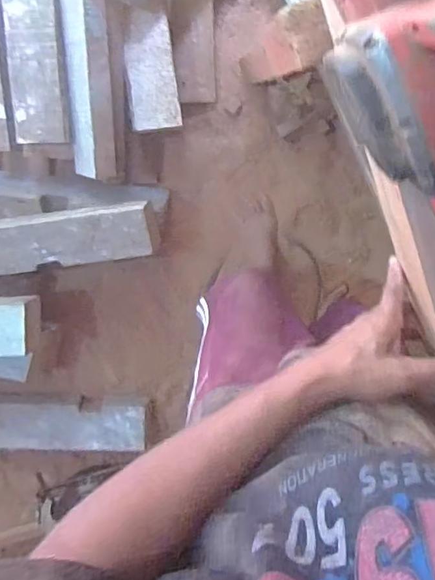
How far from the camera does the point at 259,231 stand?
4.162 ft

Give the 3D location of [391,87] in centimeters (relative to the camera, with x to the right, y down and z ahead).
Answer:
(12.6, -14.7, 31.7)

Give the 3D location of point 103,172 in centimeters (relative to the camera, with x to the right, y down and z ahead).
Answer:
(-24.2, -26.1, 105.9)

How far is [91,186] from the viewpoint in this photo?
1.169 meters

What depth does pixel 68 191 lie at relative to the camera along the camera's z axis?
115.8 centimetres

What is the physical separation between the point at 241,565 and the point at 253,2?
1.124 meters

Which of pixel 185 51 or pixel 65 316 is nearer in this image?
pixel 185 51

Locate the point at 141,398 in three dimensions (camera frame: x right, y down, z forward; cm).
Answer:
(-18.1, 25.6, 136.0)

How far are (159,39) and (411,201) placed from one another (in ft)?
2.695

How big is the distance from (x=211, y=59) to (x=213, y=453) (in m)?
0.966

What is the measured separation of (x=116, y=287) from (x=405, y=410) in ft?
3.109

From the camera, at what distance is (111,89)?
1.020m

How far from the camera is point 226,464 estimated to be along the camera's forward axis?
40.7 centimetres

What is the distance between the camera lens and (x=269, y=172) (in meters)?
1.213

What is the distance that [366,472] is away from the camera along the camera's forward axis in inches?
13.22

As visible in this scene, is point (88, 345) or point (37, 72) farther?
point (88, 345)

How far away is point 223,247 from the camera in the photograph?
4.217ft

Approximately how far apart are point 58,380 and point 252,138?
75.9 centimetres

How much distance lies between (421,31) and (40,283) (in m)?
1.090

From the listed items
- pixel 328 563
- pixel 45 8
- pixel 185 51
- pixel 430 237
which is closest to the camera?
pixel 328 563

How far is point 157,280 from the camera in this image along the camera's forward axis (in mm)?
1296

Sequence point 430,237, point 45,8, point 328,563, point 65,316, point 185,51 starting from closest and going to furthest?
1. point 328,563
2. point 430,237
3. point 45,8
4. point 185,51
5. point 65,316

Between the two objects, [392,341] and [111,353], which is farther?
[111,353]
